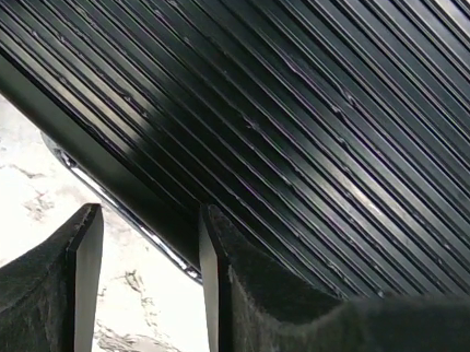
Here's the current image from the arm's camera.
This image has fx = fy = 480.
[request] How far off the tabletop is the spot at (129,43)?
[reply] It's 2.5 inches up.
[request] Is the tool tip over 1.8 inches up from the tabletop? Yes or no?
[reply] Yes
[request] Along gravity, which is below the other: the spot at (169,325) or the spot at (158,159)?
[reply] It's the spot at (169,325).
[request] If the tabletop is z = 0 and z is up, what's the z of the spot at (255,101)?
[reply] It's 2.5 inches up.
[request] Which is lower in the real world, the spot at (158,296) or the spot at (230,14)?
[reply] It's the spot at (158,296).
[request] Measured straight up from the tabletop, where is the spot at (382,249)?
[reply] Its height is 2.5 inches.
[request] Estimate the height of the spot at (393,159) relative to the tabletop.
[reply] Its height is 2.5 inches.
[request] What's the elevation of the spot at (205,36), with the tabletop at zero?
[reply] It's 2.5 inches up.
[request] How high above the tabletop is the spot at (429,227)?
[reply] Its height is 2.5 inches.
